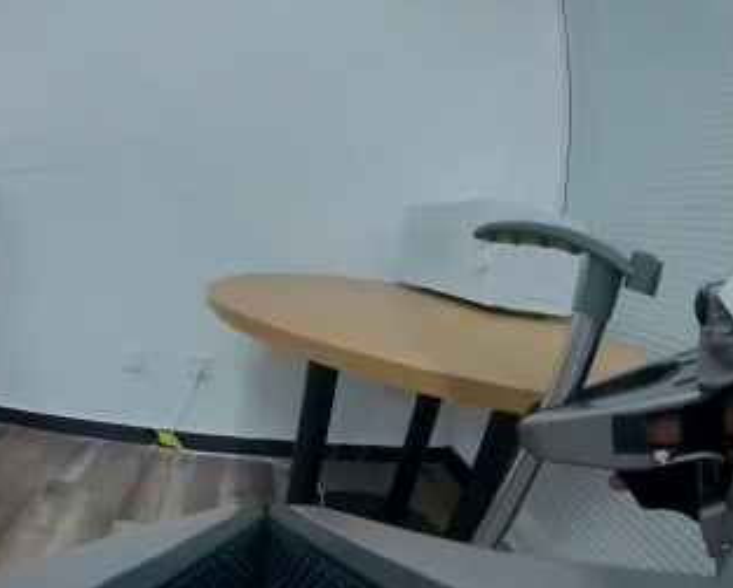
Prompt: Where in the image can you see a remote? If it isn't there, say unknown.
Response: unknown

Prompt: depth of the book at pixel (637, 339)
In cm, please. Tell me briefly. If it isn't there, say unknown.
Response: unknown

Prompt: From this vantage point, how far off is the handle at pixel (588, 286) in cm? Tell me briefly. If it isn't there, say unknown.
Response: Roughly 18.7 cm.

